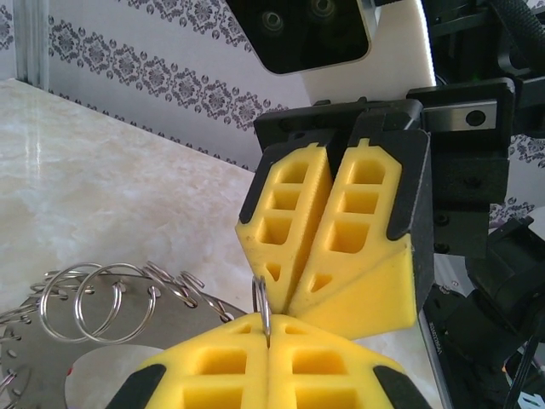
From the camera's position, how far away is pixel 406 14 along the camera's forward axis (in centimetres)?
10.8

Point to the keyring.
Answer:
[179,328]

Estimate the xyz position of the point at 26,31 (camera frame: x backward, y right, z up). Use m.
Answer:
(-0.594, -0.430, 0.314)

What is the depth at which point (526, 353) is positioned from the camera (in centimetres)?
30.8

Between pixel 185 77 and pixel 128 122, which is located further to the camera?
pixel 128 122

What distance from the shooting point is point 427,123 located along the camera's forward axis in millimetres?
124

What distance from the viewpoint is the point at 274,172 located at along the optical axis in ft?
0.393

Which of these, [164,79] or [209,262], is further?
[164,79]

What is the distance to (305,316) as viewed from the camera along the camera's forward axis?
0.288 ft

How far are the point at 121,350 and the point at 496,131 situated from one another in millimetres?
268

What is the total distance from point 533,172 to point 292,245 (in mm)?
651

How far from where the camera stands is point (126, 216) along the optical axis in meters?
0.378

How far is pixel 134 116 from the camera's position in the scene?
2.145 ft

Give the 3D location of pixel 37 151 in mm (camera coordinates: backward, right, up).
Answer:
(-424, -293, 72)

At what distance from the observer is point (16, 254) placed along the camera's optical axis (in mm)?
288

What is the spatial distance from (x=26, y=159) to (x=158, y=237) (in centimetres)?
19.8

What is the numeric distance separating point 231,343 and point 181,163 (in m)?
0.477
